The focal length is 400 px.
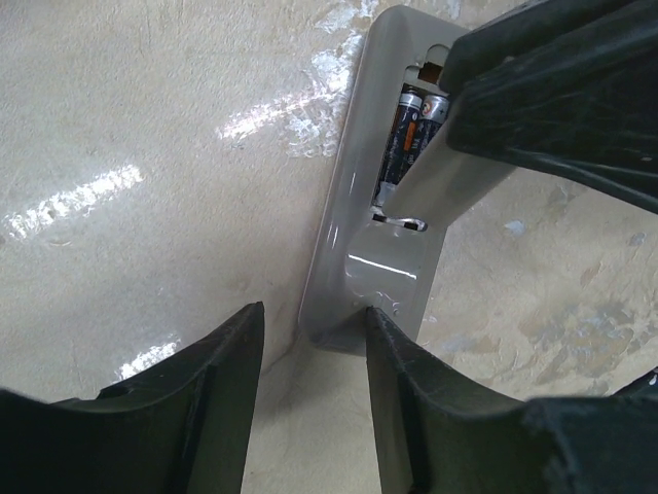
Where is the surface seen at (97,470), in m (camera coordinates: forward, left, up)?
(0.049, 0.030, -0.027)

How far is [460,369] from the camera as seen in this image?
18.8cm

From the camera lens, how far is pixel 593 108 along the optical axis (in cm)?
7.2

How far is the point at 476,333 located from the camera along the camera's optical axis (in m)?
0.19

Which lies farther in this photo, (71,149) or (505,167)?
(71,149)

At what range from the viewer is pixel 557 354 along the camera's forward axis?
197 millimetres

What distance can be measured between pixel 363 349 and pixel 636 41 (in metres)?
0.12

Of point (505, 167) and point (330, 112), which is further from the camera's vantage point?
point (330, 112)

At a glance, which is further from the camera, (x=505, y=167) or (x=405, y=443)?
(x=505, y=167)

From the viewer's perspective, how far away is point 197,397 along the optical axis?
76 millimetres

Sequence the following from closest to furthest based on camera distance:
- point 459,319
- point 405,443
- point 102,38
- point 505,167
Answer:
1. point 405,443
2. point 505,167
3. point 102,38
4. point 459,319

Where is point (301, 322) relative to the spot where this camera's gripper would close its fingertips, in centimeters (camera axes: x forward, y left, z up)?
(0.7, 0.5, -0.3)

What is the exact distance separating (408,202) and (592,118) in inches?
2.10

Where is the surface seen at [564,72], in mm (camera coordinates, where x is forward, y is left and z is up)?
(67, -39, 30)

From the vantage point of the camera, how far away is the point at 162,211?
0.500 ft

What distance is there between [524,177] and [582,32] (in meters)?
0.12

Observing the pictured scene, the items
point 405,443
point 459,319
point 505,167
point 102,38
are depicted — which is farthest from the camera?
point 459,319

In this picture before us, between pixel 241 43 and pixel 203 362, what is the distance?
0.12 metres

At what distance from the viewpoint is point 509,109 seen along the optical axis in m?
0.07

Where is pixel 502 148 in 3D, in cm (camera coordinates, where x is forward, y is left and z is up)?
(8.1, -3.4, 2.0)

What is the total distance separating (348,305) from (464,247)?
0.209 feet

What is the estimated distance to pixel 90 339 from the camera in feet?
0.50

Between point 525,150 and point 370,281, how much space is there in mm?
82

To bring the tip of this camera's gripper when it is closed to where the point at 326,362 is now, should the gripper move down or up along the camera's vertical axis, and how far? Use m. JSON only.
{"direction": "down", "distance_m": 0.024}

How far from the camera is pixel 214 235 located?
0.16m

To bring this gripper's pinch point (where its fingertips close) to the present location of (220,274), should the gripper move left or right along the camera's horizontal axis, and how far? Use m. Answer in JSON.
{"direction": "left", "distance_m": 0.038}

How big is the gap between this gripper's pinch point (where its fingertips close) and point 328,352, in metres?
0.03
